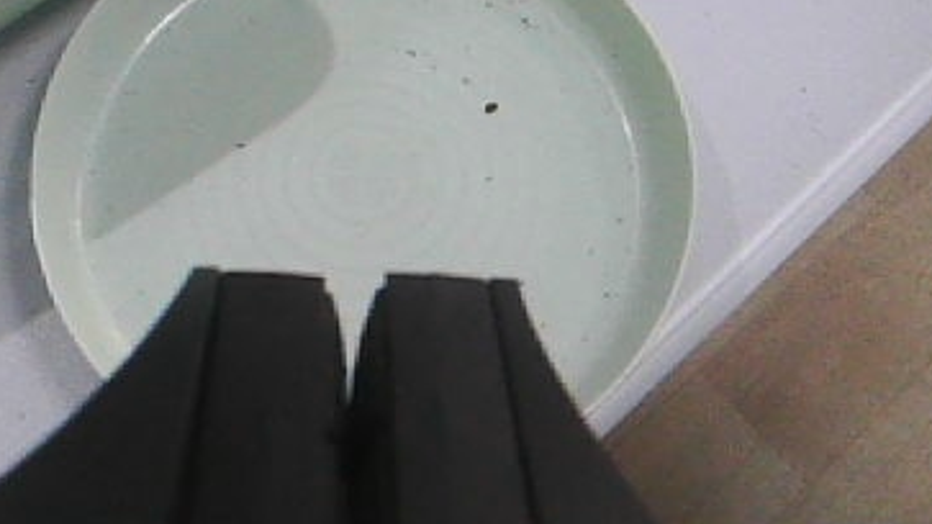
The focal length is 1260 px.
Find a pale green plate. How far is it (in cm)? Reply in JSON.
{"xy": [358, 83], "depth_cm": 38.1}
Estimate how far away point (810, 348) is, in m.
1.126
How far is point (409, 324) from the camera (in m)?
0.104
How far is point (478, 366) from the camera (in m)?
0.098
